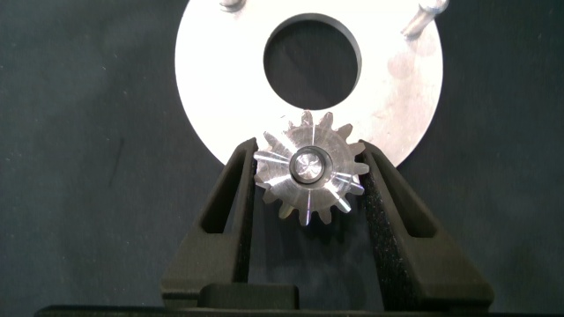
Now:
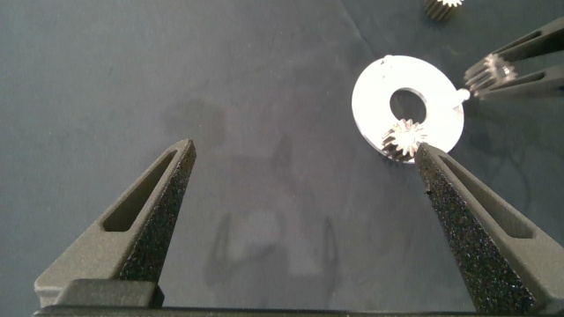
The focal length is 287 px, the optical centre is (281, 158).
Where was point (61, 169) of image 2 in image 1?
out of view
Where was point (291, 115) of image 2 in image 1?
[49, 175]
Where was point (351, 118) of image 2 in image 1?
[193, 132]
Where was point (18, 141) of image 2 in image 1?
out of view
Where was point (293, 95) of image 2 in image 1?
[39, 122]
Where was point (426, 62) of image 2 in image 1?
out of view
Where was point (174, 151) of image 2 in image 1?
on the gripper
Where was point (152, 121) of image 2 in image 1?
out of view
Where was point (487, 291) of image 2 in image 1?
on the gripper
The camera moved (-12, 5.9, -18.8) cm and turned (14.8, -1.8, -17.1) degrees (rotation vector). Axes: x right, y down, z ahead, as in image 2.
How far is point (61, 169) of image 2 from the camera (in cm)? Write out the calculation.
Same point in image 1: out of view, so can't triangulate
Depth ≈ 28.1 cm
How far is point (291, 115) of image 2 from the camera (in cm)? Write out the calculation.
Same point in image 1: (49, 175)
Lens distortion: small
Without the rotation = (49, 175) rotated by (-14.8, 1.8, 17.1) degrees = (54, 181)
Shift in x = 54 − 291 = -237 px
Pixels from centre = 54 − 281 = -227 px
Depth = (focal length × move right − pixels from centre × move ahead) / shift = (287 × (-12) − (-227) × (-18.8)) / (-237) = (-3444 − 4267.6) / (-237) = -7711.6 / (-237) = 32.5 cm
